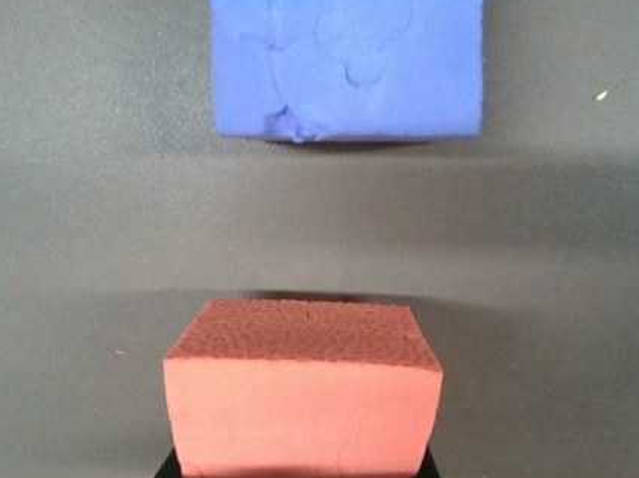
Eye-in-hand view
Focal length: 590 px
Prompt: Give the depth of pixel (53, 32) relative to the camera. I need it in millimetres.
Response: About 193 millimetres from the camera.

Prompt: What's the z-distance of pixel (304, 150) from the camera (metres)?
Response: Roughly 0.193 metres from the viewpoint.

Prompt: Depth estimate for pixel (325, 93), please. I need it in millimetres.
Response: I'd estimate 133 millimetres.

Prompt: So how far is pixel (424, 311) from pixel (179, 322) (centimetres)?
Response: Approximately 8.4 centimetres.

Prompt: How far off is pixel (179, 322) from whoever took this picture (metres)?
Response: Its depth is about 0.204 metres.

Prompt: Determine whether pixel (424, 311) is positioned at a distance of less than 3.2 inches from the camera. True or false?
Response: False.

